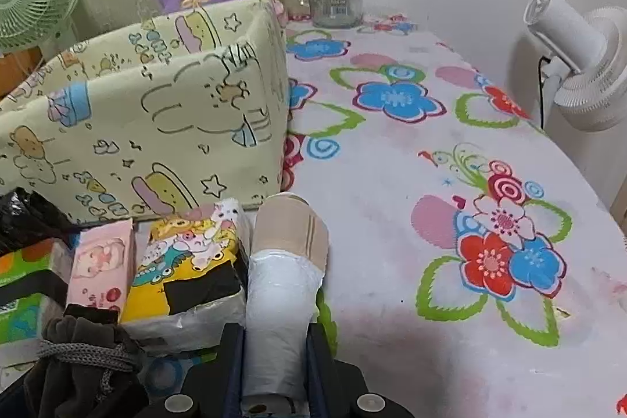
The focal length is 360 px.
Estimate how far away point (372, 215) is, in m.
0.196
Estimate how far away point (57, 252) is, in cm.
19.1
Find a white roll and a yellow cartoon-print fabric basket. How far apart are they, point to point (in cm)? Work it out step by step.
White roll: pixel (286, 281), depth: about 13.0 cm
Yellow cartoon-print fabric basket: pixel (164, 115), depth: about 16.0 cm
Offset in the image plane: about 9.5 cm
Depth offset = 16.0 - 13.0 = 3.0 cm
Total distance = sqrt(offset in the image plane^2 + depth offset^2) = sqrt(9.5^2 + 3.0^2) = 10.0 cm
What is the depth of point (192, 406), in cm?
7.6
